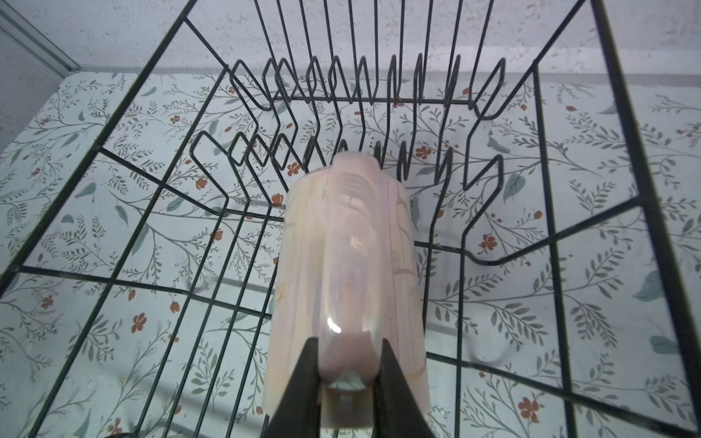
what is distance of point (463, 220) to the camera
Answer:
9.0 in.
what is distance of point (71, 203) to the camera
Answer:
12.7 in.
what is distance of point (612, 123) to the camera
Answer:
9.5 in.
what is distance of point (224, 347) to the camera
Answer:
8.7 in.
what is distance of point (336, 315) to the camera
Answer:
3.1 in.
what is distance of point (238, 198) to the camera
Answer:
11.1 in.
